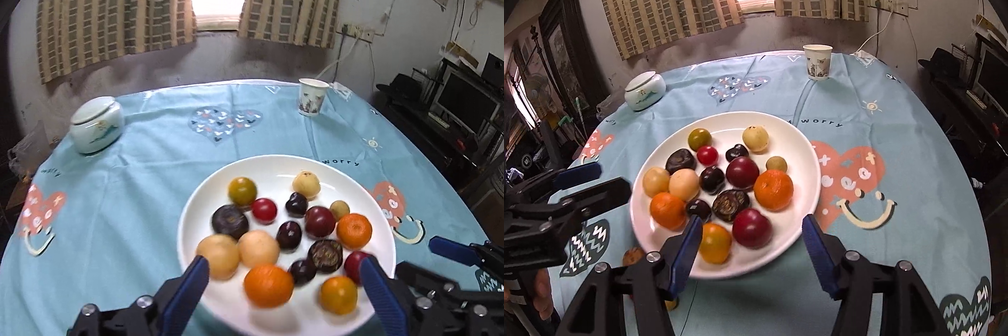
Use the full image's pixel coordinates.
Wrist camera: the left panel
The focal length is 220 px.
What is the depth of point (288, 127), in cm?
45.8
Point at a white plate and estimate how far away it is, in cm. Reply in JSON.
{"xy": [198, 204], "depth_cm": 25.2}
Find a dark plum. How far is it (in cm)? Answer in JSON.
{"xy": [301, 270], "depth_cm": 21.0}
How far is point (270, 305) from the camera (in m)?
0.186
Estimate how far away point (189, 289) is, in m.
0.089
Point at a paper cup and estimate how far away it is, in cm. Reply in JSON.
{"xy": [311, 97], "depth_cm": 47.3}
